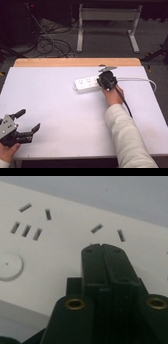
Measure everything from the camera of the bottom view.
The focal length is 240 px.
The spot at pixel [153, 201] and the white power strip at [61, 254]: which is further from the camera? The spot at pixel [153, 201].
What is the distance between the spot at pixel [117, 238] and the spot at pixel [153, 201], measured point to point? [centimetres] Round it. Write numbers in words. Eight centimetres.
Estimate the distance that separates the spot at pixel [146, 224] and the white power strip at [61, 254]. [centimetres] Round it. Write numbers in words. Five centimetres.
depth from camera for the spot at pixel [124, 332]
[centimetres] Round it. Write numbers in words. Seven centimetres.
From the camera's point of view, which is nearer: the spot at pixel [146, 224] or the spot at pixel [51, 177]? The spot at pixel [146, 224].
Find the distance between the spot at pixel [68, 286] and the camera. [centimetres] Round it. Write numbers in words. Nine centimetres.
